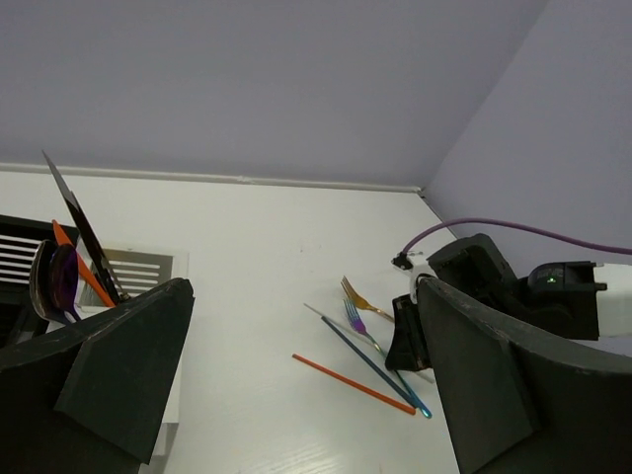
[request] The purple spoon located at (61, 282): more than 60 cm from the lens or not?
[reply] no
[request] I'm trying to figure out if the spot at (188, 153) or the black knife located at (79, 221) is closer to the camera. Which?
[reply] The nearer one is the black knife located at (79, 221).
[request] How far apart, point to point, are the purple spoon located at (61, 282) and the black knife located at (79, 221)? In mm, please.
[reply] I'd say 79 mm.
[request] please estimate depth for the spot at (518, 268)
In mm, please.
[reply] Estimated at 890 mm.
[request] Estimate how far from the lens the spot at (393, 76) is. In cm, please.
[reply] Around 78.9 cm.
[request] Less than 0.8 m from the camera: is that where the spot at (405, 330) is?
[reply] yes
